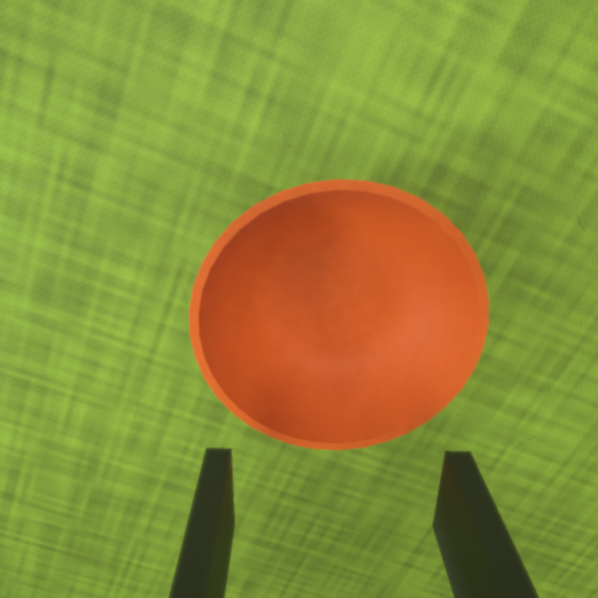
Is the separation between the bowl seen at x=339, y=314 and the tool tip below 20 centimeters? Yes
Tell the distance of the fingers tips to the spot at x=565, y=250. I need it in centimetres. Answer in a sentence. The spot at x=565, y=250 is located 12.5 centimeters from the end effector's fingertips.
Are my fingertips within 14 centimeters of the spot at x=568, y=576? No
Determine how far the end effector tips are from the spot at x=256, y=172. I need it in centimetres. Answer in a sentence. Distance from the claw tips to the spot at x=256, y=172 is estimated at 10.4 centimeters.
